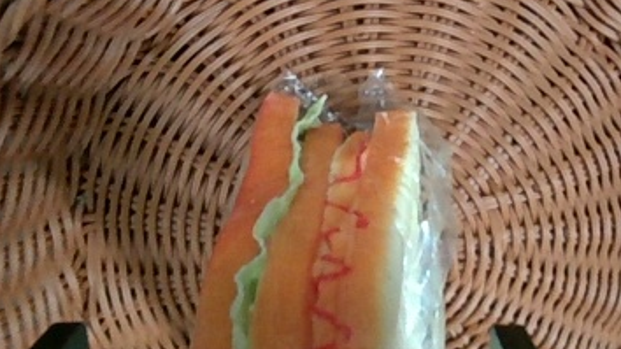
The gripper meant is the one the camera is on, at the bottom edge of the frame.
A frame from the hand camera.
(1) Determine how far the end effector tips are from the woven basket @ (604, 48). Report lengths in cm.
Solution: 15.6 centimetres
